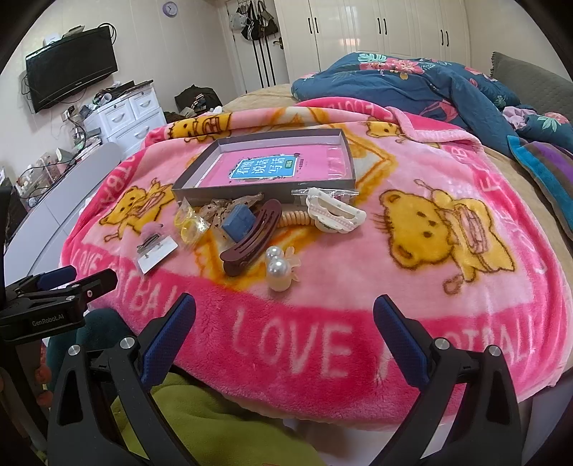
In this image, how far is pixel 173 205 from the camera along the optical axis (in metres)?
0.384

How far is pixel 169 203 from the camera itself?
38.7 centimetres

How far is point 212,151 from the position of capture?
476 millimetres

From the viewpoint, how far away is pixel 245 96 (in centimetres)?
123.7

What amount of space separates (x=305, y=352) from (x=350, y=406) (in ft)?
0.222

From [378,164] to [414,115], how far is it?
0.294m

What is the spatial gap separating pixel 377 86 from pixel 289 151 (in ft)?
1.238

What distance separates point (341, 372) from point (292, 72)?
9.556 ft

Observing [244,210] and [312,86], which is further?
[312,86]

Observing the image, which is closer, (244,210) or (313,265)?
(313,265)

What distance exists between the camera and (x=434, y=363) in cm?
5.6

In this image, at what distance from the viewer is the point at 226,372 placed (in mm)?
180

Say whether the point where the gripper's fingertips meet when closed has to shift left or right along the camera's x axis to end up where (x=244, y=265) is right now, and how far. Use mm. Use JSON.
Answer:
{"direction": "left", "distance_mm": 47}

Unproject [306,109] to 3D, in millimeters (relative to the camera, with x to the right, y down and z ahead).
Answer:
(60, -349, 535)

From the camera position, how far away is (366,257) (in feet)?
0.774

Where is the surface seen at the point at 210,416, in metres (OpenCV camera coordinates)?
(-0.087, 0.209, 0.180)

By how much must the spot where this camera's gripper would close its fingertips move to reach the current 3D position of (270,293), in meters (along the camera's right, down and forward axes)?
(-0.016, 0.024, 0.096)

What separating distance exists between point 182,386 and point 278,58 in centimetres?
352.0

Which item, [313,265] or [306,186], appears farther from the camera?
[306,186]

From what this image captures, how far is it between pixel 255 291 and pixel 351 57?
86.5cm

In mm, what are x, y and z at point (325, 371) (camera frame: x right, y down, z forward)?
(36, 118, 164)

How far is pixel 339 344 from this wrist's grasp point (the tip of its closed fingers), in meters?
0.089

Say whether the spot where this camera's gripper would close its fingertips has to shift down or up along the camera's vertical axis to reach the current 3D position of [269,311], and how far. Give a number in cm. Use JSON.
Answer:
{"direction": "down", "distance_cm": 3.9}

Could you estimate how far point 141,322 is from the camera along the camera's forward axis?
22.2 cm

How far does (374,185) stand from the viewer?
340 mm

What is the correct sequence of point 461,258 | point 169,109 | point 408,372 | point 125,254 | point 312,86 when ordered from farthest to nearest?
1. point 169,109
2. point 312,86
3. point 125,254
4. point 461,258
5. point 408,372

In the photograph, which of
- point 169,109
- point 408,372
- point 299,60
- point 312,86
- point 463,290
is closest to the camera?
point 408,372
